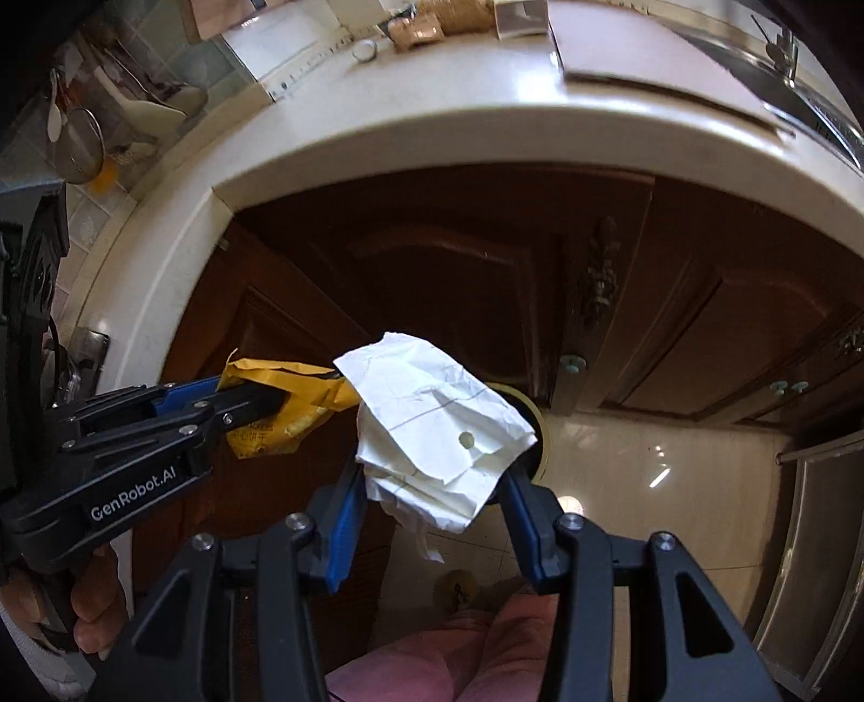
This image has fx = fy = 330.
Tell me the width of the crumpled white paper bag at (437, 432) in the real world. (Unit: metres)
0.060 metres, roughly.
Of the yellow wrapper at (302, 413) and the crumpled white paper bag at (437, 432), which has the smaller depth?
The crumpled white paper bag sits closer.
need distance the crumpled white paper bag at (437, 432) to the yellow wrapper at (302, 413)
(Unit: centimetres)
About 8.6 centimetres, straight-line.
